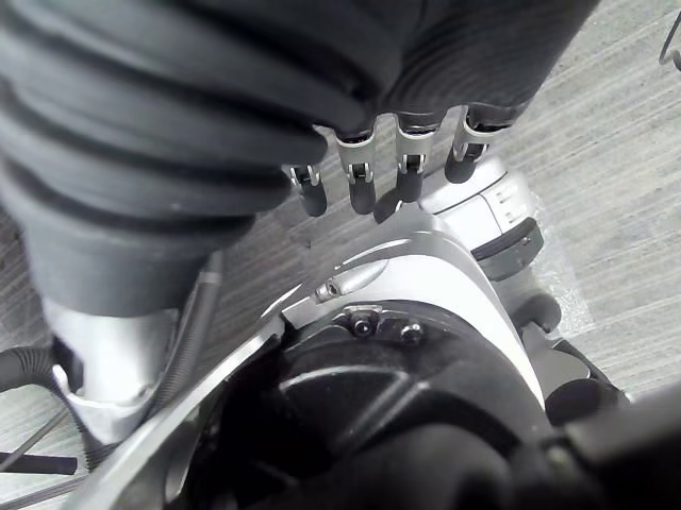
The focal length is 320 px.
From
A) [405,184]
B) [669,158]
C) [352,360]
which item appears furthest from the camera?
[669,158]

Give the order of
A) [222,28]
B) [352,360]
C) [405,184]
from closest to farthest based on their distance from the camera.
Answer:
1. [222,28]
2. [352,360]
3. [405,184]

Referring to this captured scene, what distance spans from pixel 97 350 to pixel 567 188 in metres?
0.622

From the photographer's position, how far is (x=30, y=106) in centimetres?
3.8

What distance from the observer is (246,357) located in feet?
0.258

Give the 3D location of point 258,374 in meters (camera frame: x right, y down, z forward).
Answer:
(-0.019, 0.027, 0.080)

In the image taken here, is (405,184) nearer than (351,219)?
Yes

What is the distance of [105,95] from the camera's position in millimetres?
36

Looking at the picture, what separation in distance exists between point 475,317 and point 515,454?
0.156 feet

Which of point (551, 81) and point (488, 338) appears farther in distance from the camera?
point (551, 81)

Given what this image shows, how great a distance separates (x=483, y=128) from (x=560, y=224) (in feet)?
1.641

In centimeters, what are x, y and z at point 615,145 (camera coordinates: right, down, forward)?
(42.2, -18.5, 47.4)

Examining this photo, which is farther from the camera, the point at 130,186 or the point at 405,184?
the point at 405,184

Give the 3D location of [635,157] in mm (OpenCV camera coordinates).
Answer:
(452, -166, 472)

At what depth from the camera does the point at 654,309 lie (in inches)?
20.76

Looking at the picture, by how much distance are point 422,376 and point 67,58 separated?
8.5 centimetres

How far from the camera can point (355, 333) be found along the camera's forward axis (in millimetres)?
90

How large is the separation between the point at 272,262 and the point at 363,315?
58.3cm

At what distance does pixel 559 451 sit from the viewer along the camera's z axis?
56mm

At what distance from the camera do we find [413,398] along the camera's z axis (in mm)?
77

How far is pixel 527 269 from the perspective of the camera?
55.4 centimetres

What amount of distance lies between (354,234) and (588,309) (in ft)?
1.390

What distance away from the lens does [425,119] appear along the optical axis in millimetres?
106
